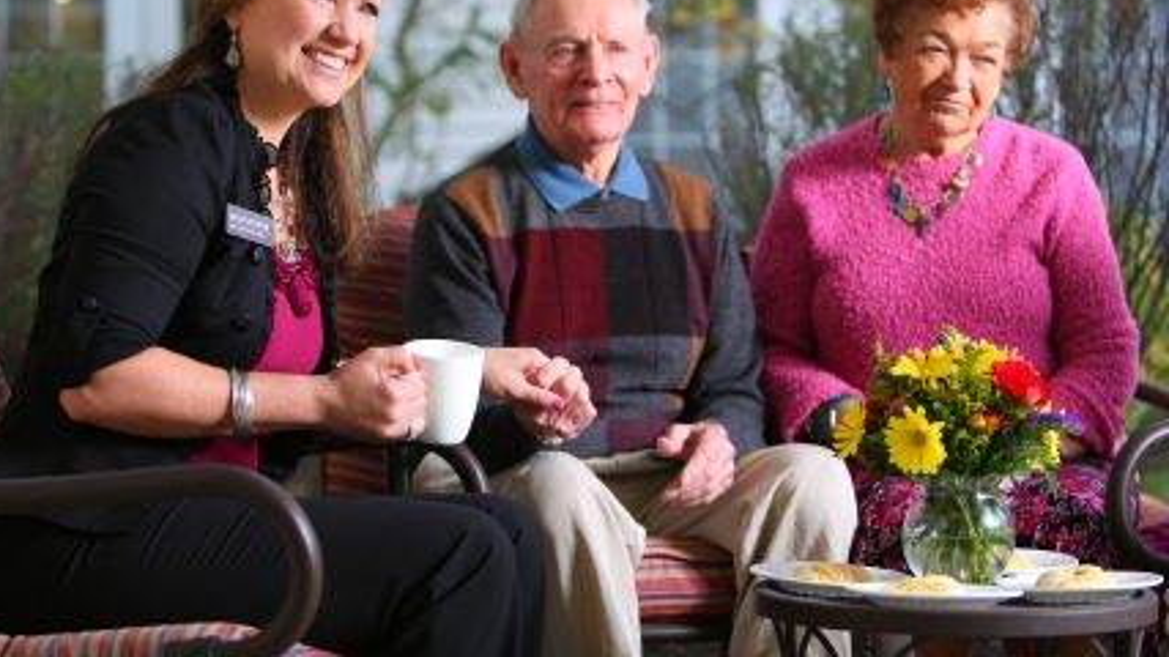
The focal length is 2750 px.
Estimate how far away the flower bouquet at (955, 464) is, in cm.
347.9
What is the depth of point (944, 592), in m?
3.381
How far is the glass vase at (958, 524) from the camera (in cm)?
349.6
